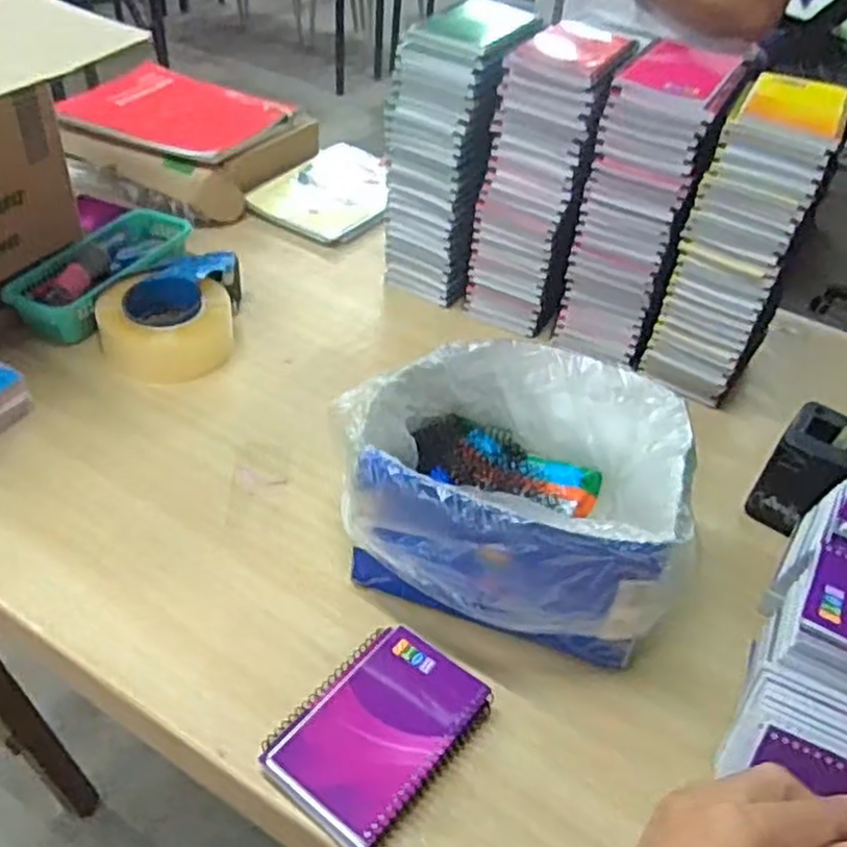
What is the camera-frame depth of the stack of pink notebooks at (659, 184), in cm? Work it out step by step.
Edge pixels: (691, 48), (577, 353)
Physical span across the view ≈ 33.4 cm
Span in pixels = √((691 - 577)² + (353 - 48)²) = 326 px
Focal length ≈ 760 px
Distance from the camera = focal length × physical span / span in pixels = 760 × 33.4 / 326 = 77.9 cm
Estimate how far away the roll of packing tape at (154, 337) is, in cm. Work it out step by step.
Edge pixels: (97, 329), (235, 329)
Physical span across the view ≈ 14.1 cm
Span in pixels = 235 - 97 = 138 px
Distance from the camera = focal length × physical span / span in pixels = 760 × 14.1 / 138 = 77.7 cm
